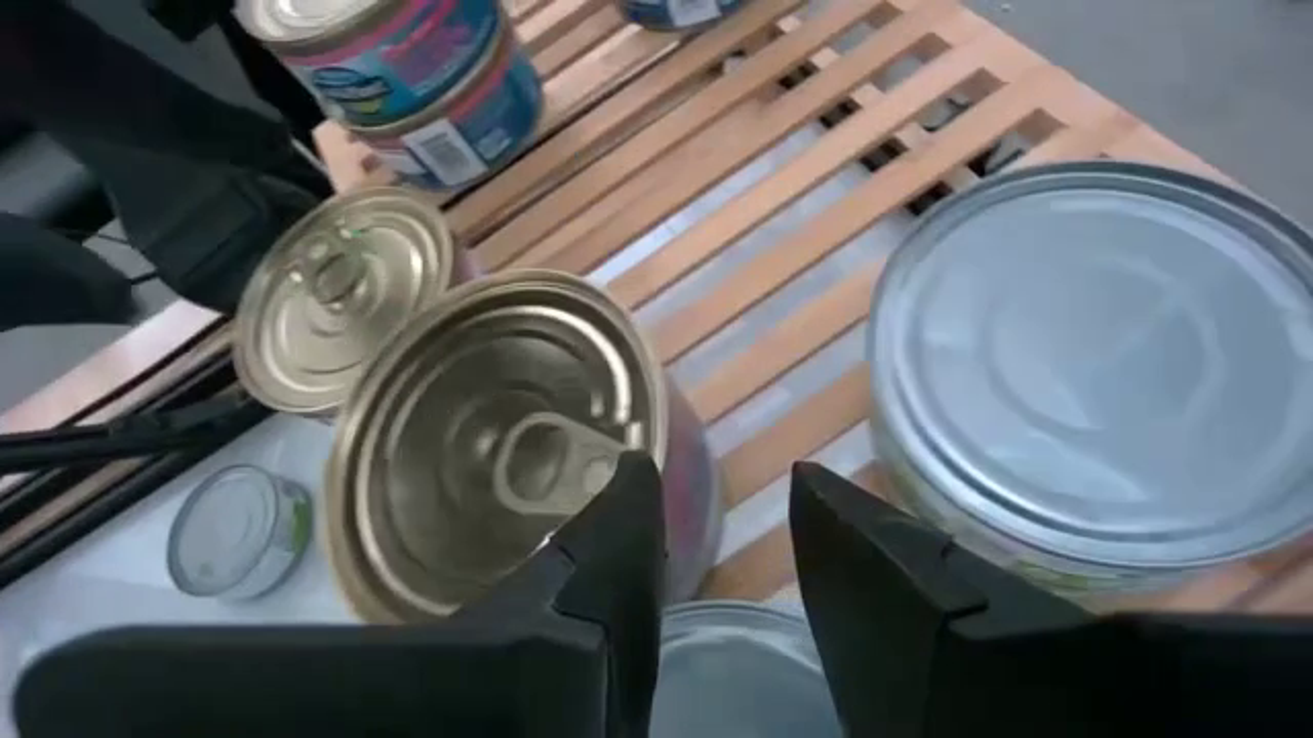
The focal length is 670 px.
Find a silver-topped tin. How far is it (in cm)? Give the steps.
Pixel: (362, 265)
Opposite edges: (246, 387), (427, 201)
Apparent size = sqrt((427 - 246)**2 + (387 - 201)**2) = 260 px
Physical size ~ 8.6 cm
Distance from the camera = focal length * physical size / apparent size = 670 * 8.6 / 260 = 22.2 cm
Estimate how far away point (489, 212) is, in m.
0.277
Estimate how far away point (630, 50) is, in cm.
29.1
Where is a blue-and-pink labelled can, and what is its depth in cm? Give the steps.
Pixel: (444, 146)
Opposite edges: (390, 167), (538, 80)
Apparent size = sqrt((538 - 390)**2 + (167 - 80)**2) = 172 px
Physical size ~ 7.2 cm
Distance from the camera = focal length * physical size / apparent size = 670 * 7.2 / 172 = 28.0 cm
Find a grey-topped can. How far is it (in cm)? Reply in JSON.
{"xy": [503, 400], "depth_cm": 15.4}
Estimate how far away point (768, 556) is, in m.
0.189
